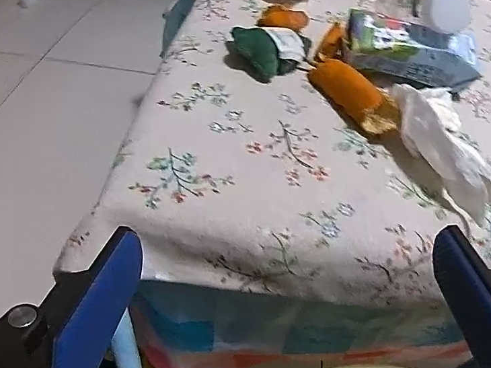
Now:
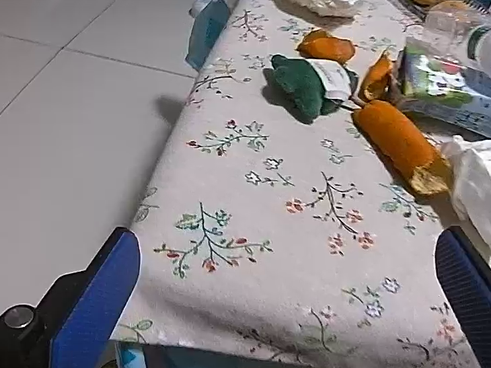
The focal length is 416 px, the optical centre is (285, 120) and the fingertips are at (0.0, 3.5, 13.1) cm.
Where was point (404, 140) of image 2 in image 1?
[353, 87]
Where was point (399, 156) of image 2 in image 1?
[349, 102]
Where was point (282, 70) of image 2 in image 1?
[240, 38]
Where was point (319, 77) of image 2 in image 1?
[273, 40]
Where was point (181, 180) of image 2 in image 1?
[152, 132]
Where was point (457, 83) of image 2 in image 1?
[402, 37]
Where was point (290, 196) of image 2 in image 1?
[250, 140]
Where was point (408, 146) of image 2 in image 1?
[357, 92]
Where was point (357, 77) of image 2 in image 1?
[311, 42]
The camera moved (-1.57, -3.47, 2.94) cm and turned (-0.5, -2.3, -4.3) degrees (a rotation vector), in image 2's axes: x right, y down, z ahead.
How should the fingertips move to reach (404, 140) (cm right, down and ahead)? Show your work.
Same point in image 1: (353, 87)
Lens distortion: small
Corrected for the turn = (353, 87) rotated by (0.5, 2.3, 4.3) degrees = (373, 89)
Shift in y = 89 − 140 = -51 px
Pixels from centre = 89 − 120 = -31 px
Depth = (focal length × move down − pixels from centre × move ahead) ÷ shift = (416 × (-3.47) − (-31) × 2.94) ÷ (-51) = (-1443.52 − (-91.14)) ÷ (-51) = -1352.38 ÷ (-51) = 26.5 cm
Right of the camera ≈ 7.8 cm
Down from the camera ≈ 1.3 cm
From the fingertips = (right, down, depth) − fingertips = (7.8, 1.3, 26.5) − (0.0, 3.5, 13.1) = (7.8, -2.2, 13.4) cm
Between the fingers? no
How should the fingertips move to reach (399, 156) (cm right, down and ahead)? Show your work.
Same point in image 1: (349, 102)
Lens distortion: small
Corrected for the turn = (349, 102) rotated by (0.5, 2.3, 4.3) degrees = (368, 104)
Shift in y = 104 − 156 = -52 px
Pixels from centre = 104 − 120 = -16 px
Depth = (focal length × move down − pixels from centre × move ahead) ÷ shift = (416 × (-3.47) − (-16) × 2.94) ÷ (-52) = (-1443.52 − (-47.04)) ÷ (-52) = -1396.48 ÷ (-52) = 26.9 cm
Right of the camera ≈ 7.6 cm
Down from the camera ≈ 2.4 cm
From the fingertips = (right, down, depth) − fingertips = (7.6, 2.4, 26.9) − (0.0, 3.5, 13.1) = (7.6, -1.1, 13.8) cm
Between the fingers? no
